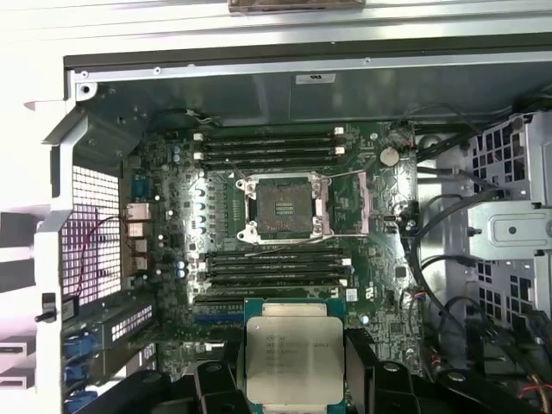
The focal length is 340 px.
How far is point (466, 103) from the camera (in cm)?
32.0
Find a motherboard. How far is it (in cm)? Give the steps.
Location: (282, 211)
Endpoints: (133, 254), (402, 246)
Span in the image = √((402 − 133)² + (254 − 246)²) = 269 px
Actual span ≈ 28.5 cm
Distance = focal length × actual span ÷ span in the image = 340 × 28.5 ÷ 269 = 36.0 cm
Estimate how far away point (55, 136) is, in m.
0.235
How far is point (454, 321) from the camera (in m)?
0.339
